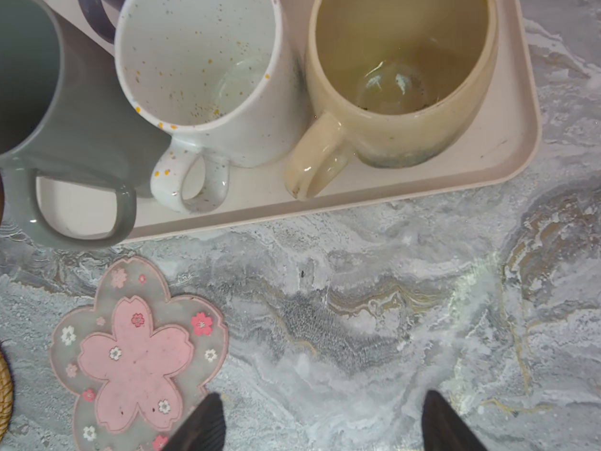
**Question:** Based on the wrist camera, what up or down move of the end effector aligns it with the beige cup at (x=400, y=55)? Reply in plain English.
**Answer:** Just 8.5 centimetres up.

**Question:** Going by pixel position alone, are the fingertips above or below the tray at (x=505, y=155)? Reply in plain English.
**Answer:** In the photo, the fingertips are below the tray at (x=505, y=155).

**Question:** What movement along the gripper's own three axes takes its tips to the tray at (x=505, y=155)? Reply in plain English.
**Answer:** Approximately 12.8 centimetres to the right, 2.9 centimetres up and 15.4 centimetres forward.

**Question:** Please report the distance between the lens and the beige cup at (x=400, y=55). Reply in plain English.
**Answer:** 22.2 centimetres or so.

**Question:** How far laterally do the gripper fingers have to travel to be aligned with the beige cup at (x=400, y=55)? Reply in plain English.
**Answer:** For the beige cup at (x=400, y=55): 5.8 centimetres to the right.

